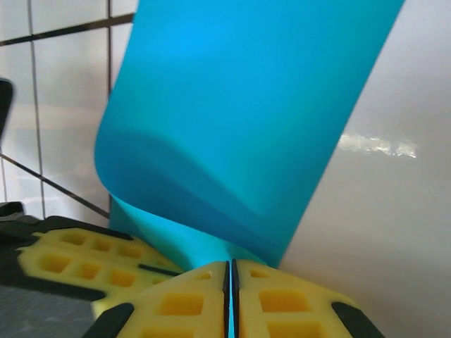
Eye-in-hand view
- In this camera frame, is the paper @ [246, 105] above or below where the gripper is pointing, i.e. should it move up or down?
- Up
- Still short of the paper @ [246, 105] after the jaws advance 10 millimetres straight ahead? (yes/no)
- Yes
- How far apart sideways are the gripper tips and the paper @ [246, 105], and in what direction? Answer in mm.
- Right: 5 millimetres
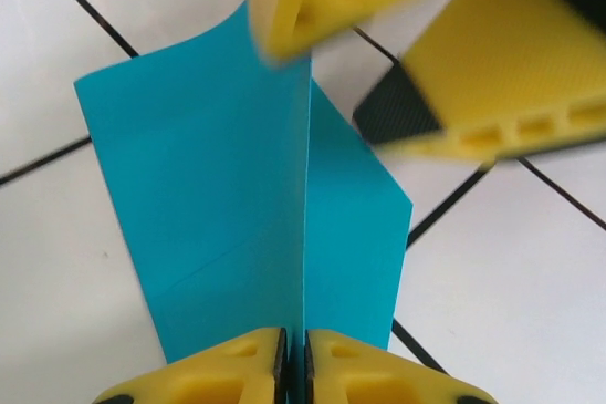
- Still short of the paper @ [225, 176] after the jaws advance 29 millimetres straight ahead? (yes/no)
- Yes
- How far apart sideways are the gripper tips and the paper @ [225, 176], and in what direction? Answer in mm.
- Left: 24 millimetres
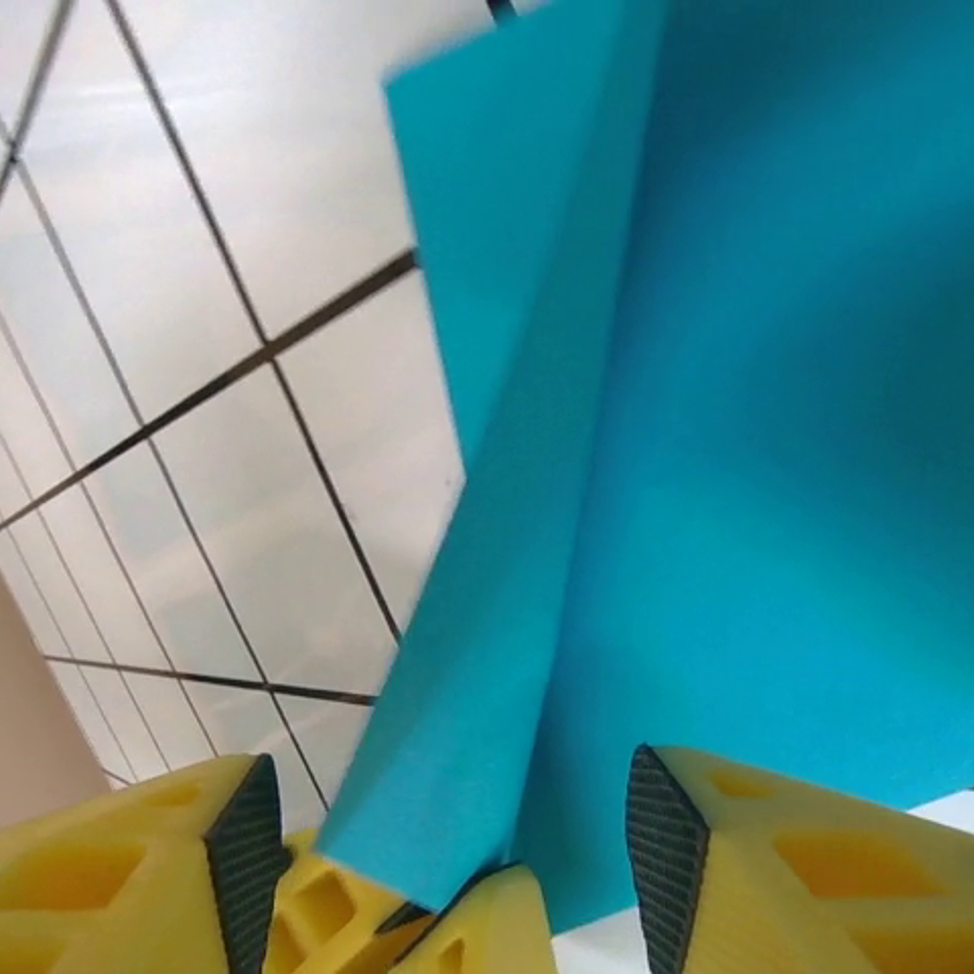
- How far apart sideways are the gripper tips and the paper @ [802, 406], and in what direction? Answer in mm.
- Right: 46 millimetres
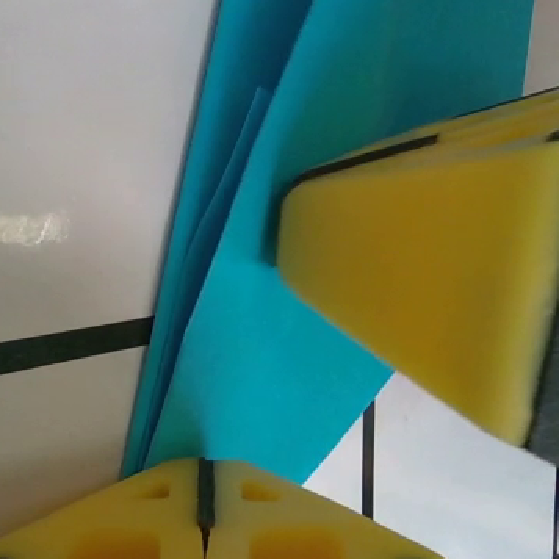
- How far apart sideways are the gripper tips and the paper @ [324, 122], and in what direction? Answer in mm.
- Right: 21 millimetres
